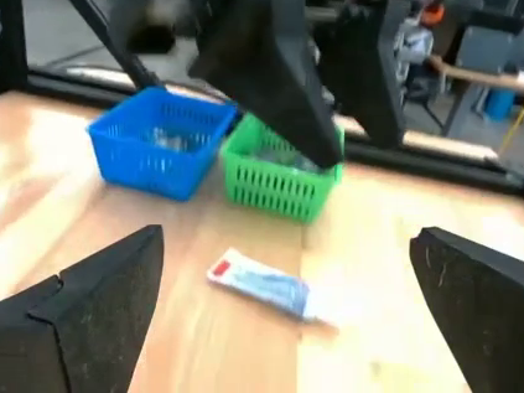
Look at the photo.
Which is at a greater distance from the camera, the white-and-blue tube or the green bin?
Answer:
the green bin
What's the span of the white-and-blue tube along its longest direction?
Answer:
4 in
